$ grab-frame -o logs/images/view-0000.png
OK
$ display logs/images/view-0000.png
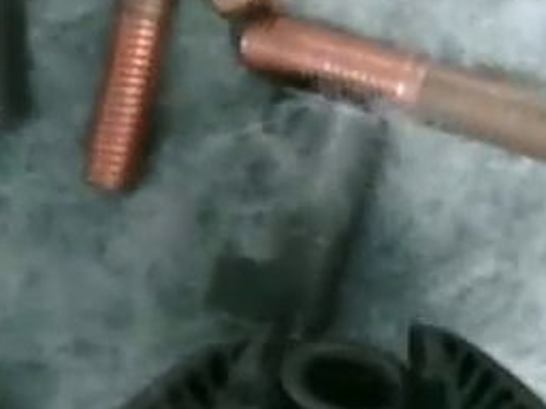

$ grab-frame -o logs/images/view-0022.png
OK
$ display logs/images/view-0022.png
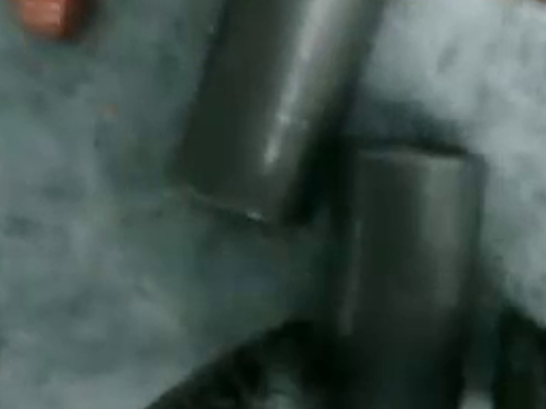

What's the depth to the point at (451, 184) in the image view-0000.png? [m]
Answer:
0.142 metres
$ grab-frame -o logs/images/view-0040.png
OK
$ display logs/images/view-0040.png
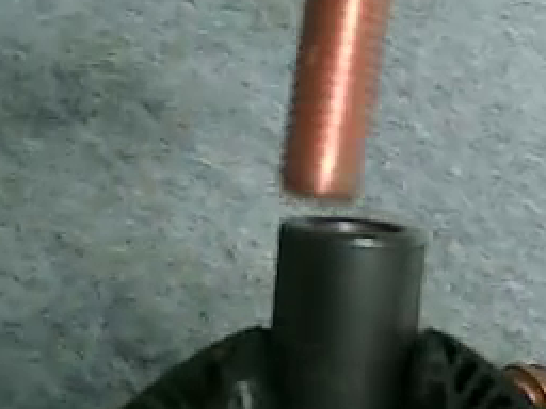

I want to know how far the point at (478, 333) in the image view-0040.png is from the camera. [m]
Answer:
0.283 metres
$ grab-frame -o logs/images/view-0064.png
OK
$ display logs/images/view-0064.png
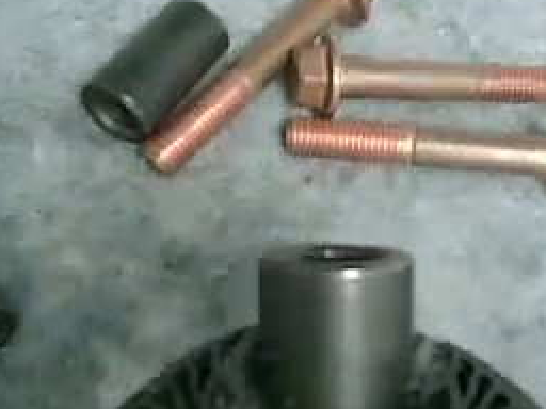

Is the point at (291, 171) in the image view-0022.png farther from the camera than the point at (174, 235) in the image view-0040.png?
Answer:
nope
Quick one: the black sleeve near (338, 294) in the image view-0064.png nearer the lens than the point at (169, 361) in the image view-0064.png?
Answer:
yep
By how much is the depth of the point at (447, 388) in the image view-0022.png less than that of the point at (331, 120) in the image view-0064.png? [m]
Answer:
0.117 metres
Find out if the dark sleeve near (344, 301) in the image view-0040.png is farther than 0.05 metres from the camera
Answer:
yep
